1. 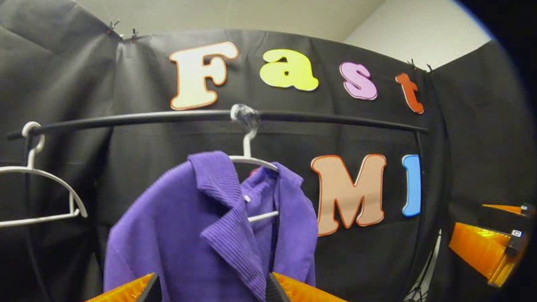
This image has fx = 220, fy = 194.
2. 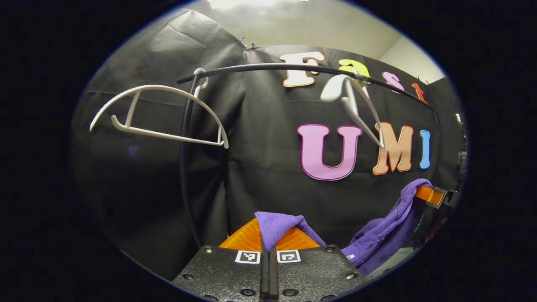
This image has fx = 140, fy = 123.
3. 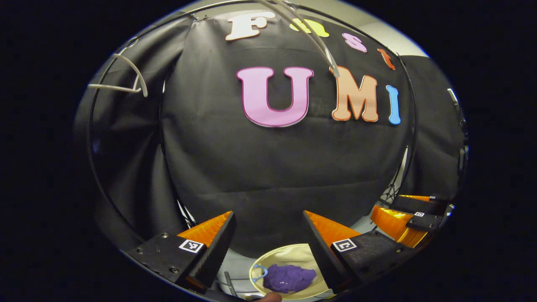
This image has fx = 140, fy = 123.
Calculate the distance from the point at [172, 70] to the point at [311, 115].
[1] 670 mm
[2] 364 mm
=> [1]
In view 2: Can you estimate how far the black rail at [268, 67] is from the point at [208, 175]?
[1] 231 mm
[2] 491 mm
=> [2]
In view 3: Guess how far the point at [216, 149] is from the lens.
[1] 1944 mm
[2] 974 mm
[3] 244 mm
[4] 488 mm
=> [4]
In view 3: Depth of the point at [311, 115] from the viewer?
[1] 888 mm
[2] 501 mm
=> [2]
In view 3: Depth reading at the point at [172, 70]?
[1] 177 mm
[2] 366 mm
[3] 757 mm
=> [2]
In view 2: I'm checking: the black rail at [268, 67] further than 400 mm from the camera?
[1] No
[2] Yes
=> [1]
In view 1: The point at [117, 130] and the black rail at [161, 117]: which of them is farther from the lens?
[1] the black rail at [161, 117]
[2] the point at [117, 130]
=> [2]
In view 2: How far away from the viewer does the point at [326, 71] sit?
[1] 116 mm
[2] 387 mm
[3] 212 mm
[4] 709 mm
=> [3]
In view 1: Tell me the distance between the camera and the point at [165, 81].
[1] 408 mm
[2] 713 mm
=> [2]
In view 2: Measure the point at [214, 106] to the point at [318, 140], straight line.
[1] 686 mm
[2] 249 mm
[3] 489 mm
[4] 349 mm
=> [3]
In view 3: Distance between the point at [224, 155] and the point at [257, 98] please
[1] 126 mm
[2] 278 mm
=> [2]
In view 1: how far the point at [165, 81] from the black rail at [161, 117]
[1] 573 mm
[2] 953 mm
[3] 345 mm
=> [1]
